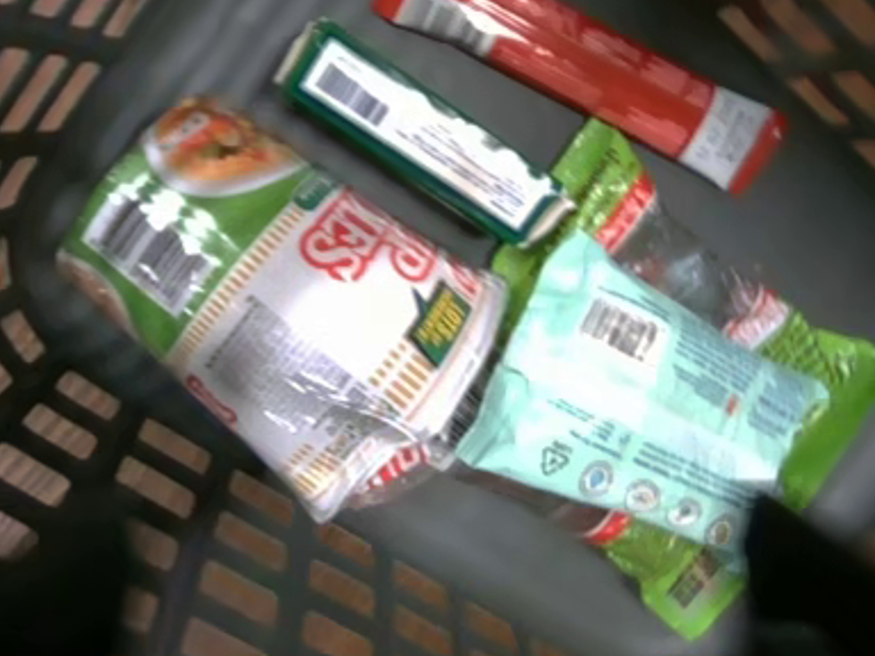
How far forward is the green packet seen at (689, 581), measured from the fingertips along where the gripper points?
15.0 cm
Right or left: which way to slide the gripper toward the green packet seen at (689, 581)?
Right
